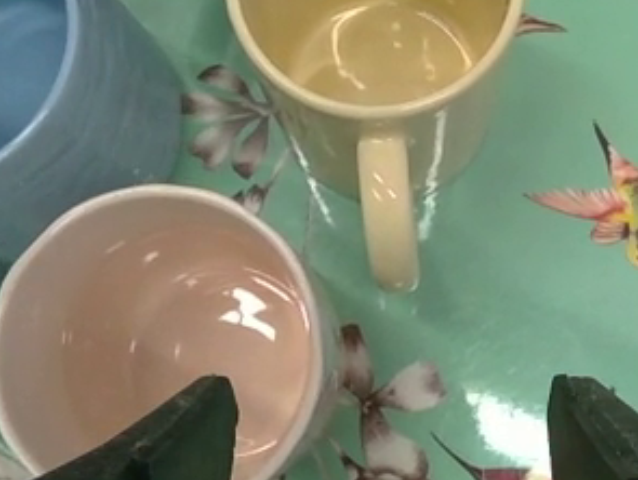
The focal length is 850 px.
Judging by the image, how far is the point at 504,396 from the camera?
0.30 meters

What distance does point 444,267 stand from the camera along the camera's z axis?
0.31m

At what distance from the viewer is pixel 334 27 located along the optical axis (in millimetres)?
320

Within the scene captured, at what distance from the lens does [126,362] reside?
304mm

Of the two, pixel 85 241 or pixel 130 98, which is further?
pixel 130 98

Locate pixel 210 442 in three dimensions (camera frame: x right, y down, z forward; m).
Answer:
(-0.016, 0.031, 0.132)

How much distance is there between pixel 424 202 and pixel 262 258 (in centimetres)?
7.4

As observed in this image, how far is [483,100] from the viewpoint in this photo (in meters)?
0.25

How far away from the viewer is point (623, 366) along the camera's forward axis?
296 mm

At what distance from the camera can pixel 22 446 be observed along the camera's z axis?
0.23 metres

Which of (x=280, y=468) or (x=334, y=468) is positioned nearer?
(x=280, y=468)

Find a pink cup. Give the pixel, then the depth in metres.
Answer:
(145,338), 0.315 metres

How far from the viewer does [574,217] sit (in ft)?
1.01

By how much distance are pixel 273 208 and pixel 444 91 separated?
0.371 feet

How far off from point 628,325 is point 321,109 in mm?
148

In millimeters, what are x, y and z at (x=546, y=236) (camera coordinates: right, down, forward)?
(84, -1, 307)

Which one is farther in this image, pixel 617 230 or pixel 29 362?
pixel 617 230
